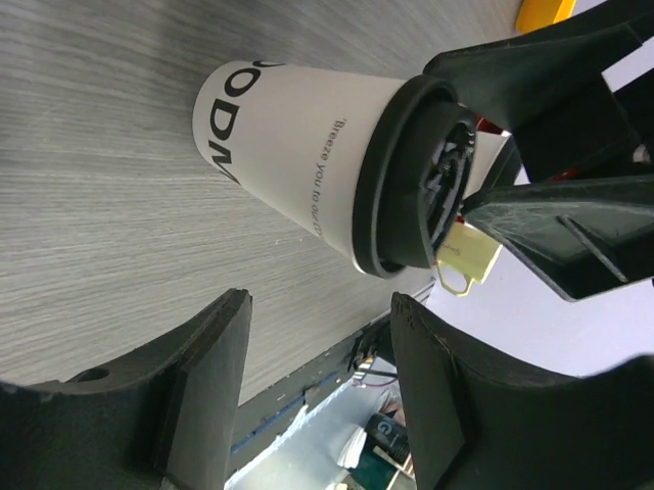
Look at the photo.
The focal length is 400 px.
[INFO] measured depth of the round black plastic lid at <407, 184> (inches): 6
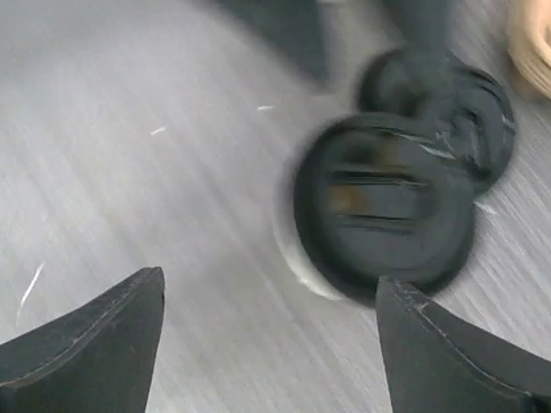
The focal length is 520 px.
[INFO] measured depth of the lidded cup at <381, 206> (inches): 8
